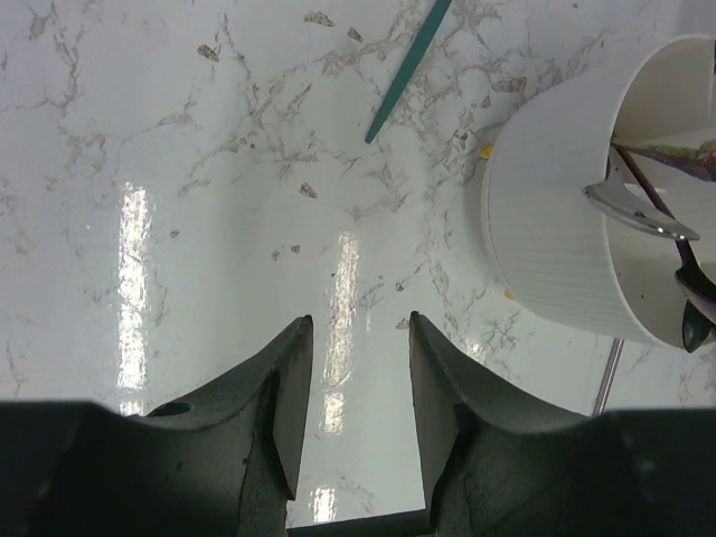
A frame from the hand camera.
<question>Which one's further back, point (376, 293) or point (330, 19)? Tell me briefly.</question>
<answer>I think point (376, 293).</answer>
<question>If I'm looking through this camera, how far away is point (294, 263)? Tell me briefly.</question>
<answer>Roughly 10.0 inches from the viewpoint.</answer>
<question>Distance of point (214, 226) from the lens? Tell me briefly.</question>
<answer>9.3 inches, roughly.</answer>
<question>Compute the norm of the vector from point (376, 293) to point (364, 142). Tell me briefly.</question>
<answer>Estimated: 3.6 inches.</answer>
